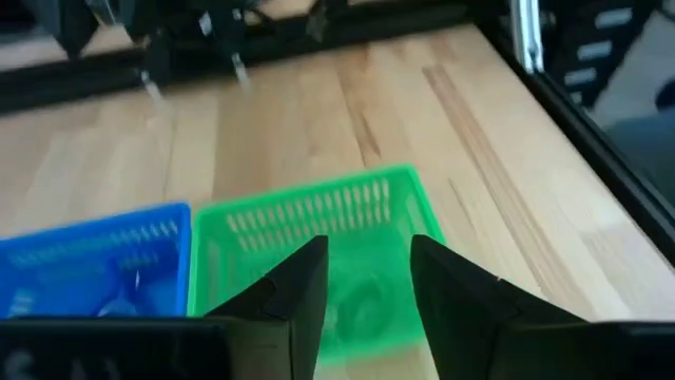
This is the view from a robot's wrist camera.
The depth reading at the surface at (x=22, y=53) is 490 mm.
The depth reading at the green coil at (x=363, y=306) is 234 mm.
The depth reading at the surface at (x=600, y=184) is 278 mm.
